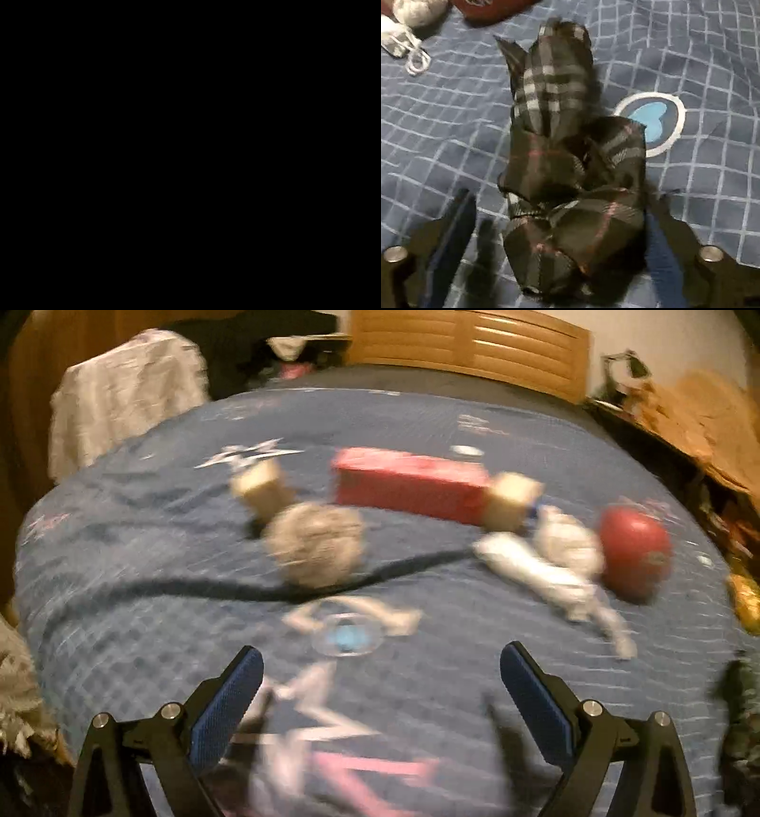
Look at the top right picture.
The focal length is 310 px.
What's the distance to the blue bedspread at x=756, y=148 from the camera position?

11.8 cm

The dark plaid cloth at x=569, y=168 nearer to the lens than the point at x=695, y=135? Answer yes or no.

Yes

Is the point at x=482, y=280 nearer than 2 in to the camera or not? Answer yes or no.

No

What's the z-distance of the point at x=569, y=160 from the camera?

10.2 cm

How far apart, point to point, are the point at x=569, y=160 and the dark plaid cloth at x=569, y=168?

0.3 cm

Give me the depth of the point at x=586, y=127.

10.8 cm

